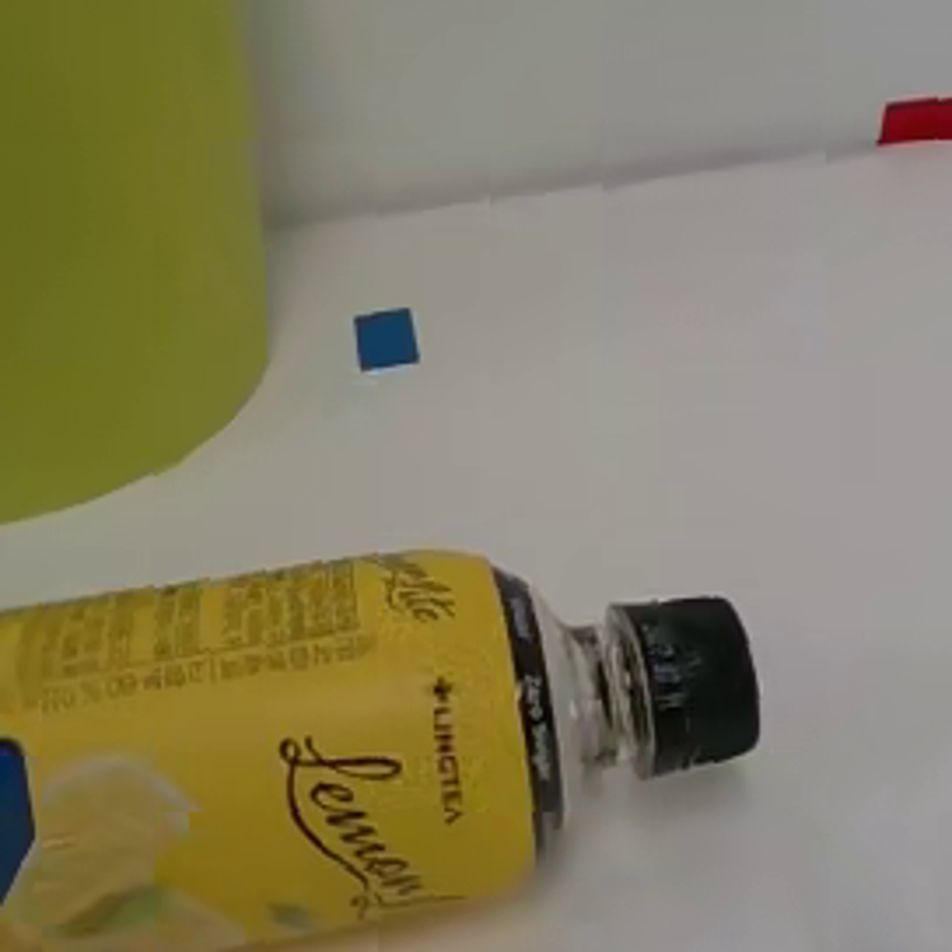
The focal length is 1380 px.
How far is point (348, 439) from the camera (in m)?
0.398
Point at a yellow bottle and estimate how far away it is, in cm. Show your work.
Location: (180, 771)
Endpoints: (197, 581), (252, 944)
Size in the image = sqrt((252 - 197)^2 + (944 - 581)^2) = 367 px
Real size ≈ 6.1 cm
Distance = focal length * real size / size in the image = 1380 * 6.1 / 367 = 22.9 cm
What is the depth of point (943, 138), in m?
0.579
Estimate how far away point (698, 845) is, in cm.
26.5
